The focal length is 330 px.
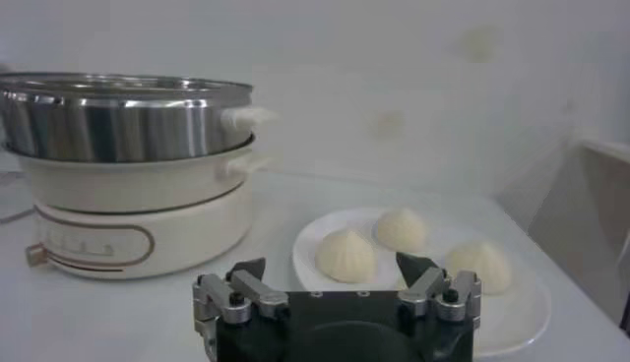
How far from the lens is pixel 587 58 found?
63.4 centimetres

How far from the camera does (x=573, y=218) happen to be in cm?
73.2

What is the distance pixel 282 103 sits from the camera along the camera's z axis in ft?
2.472

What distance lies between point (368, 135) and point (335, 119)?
0.278 ft

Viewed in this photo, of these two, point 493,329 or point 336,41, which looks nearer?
point 493,329

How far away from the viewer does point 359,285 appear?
399 millimetres

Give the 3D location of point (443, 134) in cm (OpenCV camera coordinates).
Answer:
(28.0, -11.7, 71.8)

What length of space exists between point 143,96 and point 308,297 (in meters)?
0.270

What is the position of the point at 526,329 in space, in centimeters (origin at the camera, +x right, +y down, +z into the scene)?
(21.1, 14.4, 32.5)

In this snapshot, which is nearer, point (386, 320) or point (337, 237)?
point (386, 320)

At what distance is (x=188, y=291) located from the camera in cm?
37.4

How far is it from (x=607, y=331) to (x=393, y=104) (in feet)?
1.700

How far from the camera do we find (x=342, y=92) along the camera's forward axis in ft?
2.375

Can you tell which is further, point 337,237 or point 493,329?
point 337,237

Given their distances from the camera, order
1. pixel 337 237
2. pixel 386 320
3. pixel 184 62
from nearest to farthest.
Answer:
pixel 386 320, pixel 337 237, pixel 184 62

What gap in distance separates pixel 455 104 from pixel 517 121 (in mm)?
136

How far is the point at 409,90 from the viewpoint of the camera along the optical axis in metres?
0.700

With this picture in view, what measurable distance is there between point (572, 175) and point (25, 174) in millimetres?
953

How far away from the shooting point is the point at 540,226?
751 millimetres

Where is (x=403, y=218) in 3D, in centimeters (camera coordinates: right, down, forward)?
(13.2, 4.9, 50.2)

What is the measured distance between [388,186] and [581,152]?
0.413 meters

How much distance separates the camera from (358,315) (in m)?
0.149

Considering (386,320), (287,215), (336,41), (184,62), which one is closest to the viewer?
(386,320)
